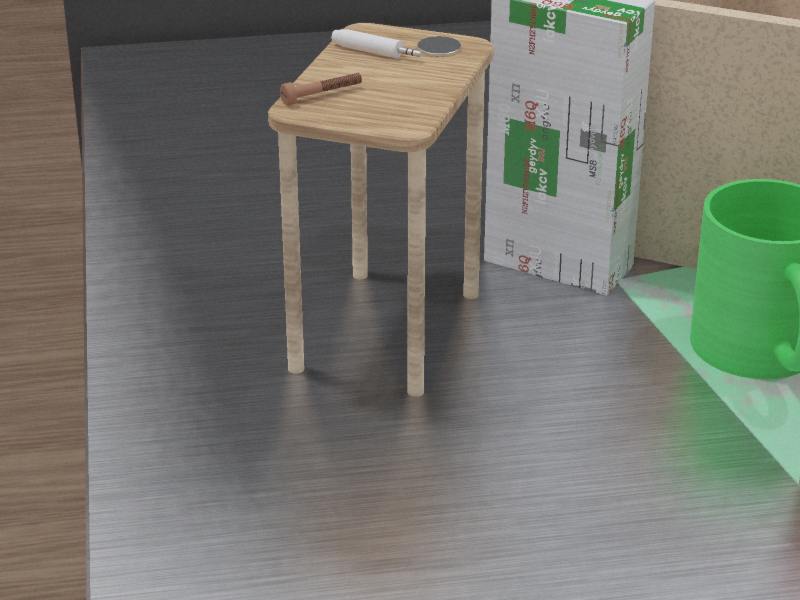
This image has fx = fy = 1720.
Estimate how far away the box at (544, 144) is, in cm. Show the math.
Physical size ≈ 9.2 cm
Edge pixels: (488, 143), (642, 148)
Apparent size = √((642 - 488)² + (148 - 143)²) = 154 px
Distance from the camera = focal length · physical size / apparent size = 1720 · 9.2 / 154 = 102.8 cm
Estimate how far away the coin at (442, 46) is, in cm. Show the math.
Physical size ≈ 2.4 cm
Edge pixels: (417, 46), (460, 46)
Apparent size = 460 - 417 = 43 px
Distance from the camera = focal length · physical size / apparent size = 1720 · 2.4 / 43 = 96.0 cm
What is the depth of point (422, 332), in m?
0.94
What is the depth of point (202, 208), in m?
1.15
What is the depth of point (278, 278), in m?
1.07
